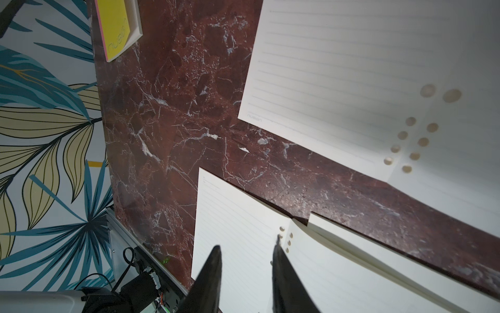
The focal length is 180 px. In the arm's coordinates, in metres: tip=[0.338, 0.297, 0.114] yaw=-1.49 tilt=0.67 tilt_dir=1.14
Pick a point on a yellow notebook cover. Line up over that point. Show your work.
Yellow notebook cover: pixel (112, 12)
Spot straight below the gripper: (303, 194)
Gap right in the picture ≈ -0.357 m
Gap up in the picture ≈ 0.253 m
Picture right, in the arm's axes = (cos(yaw), sin(yaw)) = (cos(-1.49), sin(-1.49)) = (0.081, -0.997)
Picture up, in the arm's axes = (-sin(yaw), cos(yaw)) = (0.997, 0.081)
Move = gap right · picture right + gap up · picture up = -0.357 · (0.081, -0.997) + 0.253 · (0.997, 0.081) = (0.223, 0.376) m
Target = tip + move = (0.338, 0.297) + (0.223, 0.376) = (0.561, 0.673) m
Distance to move = √(0.223² + 0.376²) = 0.437 m
Lined up already (within 0.02 m)? 0.437 ≥ 0.02, so no
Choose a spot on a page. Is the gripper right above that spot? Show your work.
Page: pixel (237, 223)
Spot straight below the gripper: (303, 194)
Gap right in the picture ≈ -0.087 m
Gap up in the picture ≈ -0.058 m
Picture right, in the arm's axes = (cos(yaw), sin(yaw)) = (cos(-1.49), sin(-1.49)) = (0.081, -0.997)
Picture up, in the arm's axes = (-sin(yaw), cos(yaw)) = (0.997, 0.081)
Move = gap right · picture right + gap up · picture up = -0.087 · (0.081, -0.997) + (-0.058) · (0.997, 0.081) = (-0.065, 0.082) m
Target = tip + move = (0.338, 0.297) + (-0.065, 0.082) = (0.273, 0.379) m
Distance to move = √((-0.065)² + 0.082²) = 0.105 m
Lined up (within 0.02 m)? 0.105 ≥ 0.02, so no
